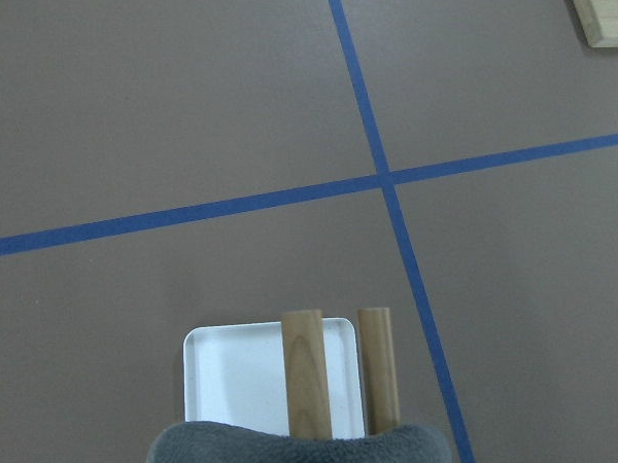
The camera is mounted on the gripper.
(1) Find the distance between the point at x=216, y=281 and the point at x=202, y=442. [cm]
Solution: 14.3 cm.
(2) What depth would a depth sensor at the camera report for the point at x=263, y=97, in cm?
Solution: 33.1 cm.
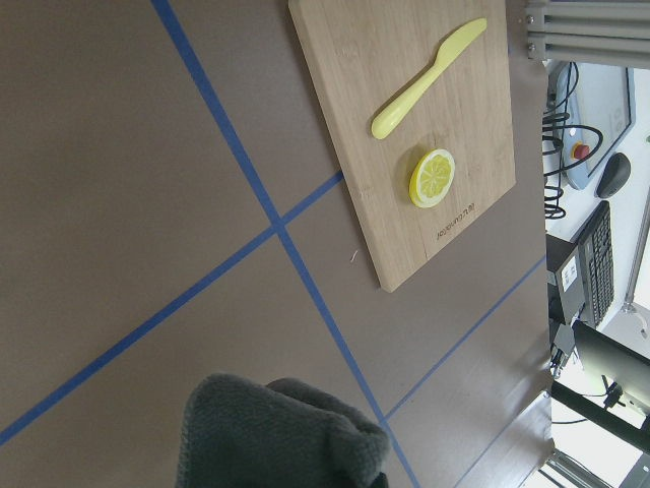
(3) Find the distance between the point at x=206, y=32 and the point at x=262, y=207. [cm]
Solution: 14.6 cm.
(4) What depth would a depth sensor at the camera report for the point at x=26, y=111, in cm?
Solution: 28.3 cm.
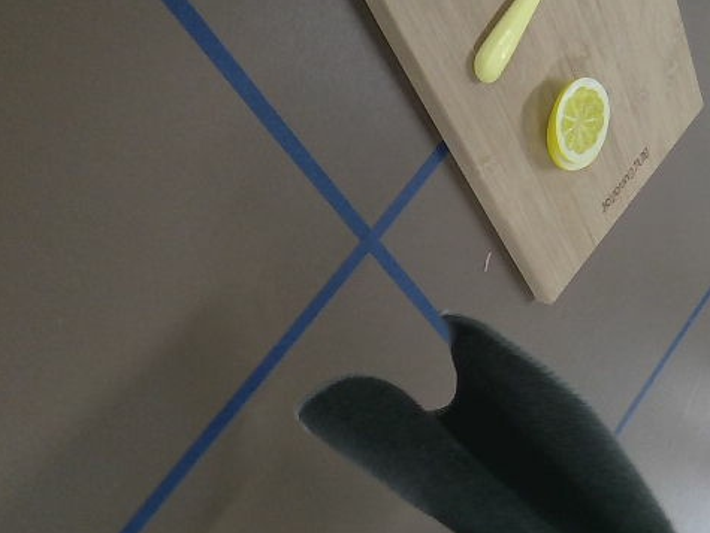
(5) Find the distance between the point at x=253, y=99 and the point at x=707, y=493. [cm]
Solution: 80.7 cm.
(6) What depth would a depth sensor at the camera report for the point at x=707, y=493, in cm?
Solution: 86.5 cm.
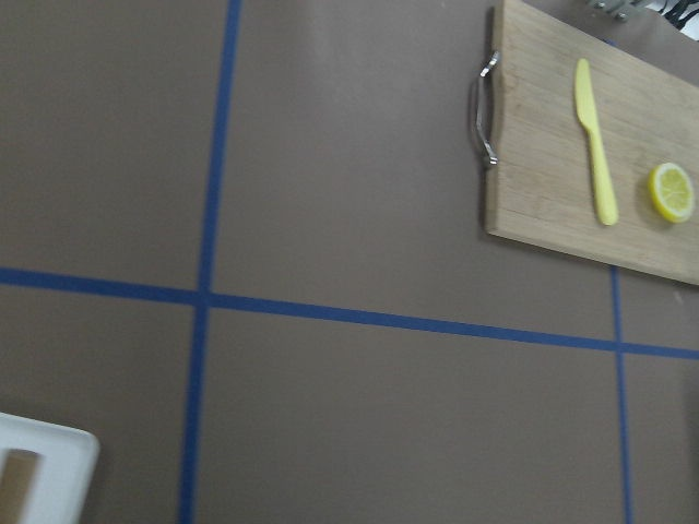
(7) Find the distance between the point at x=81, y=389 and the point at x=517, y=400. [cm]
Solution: 34.1 cm.
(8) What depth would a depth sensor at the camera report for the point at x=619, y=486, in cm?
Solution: 47.5 cm.
